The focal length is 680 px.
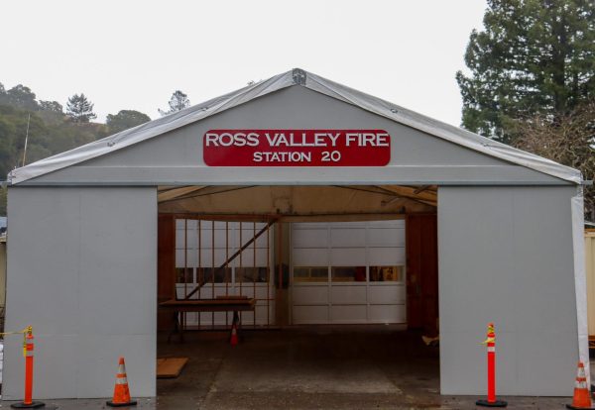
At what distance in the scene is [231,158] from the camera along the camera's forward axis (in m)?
9.47

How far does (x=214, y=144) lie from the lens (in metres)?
9.47

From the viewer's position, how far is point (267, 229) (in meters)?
16.8

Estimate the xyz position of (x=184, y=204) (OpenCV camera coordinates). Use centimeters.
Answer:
(-253, -1, 1530)

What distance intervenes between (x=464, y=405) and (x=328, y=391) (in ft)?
6.58

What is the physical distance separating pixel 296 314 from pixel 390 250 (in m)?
2.99

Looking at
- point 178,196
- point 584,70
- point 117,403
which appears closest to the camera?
point 117,403

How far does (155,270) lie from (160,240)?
7.37 metres

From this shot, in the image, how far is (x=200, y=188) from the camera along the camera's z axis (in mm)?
11820

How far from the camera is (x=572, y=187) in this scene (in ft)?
31.3

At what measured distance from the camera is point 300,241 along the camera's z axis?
1788 centimetres

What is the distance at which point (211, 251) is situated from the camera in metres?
17.4

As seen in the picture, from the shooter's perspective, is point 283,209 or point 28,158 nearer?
point 283,209

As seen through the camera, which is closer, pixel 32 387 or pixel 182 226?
pixel 32 387

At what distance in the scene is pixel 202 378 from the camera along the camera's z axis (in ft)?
35.7

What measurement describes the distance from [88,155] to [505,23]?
91.4ft

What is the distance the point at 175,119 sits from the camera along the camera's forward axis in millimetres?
9477

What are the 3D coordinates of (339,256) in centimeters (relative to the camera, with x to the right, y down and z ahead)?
(111, 137, 1794)

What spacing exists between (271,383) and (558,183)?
16.9 ft

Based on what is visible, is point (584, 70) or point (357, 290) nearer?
point (357, 290)

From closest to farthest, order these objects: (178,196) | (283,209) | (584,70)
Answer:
(178,196)
(283,209)
(584,70)

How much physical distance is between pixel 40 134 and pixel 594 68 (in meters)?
51.7

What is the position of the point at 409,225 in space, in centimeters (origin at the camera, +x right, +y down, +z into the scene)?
(278, 51, 1692)
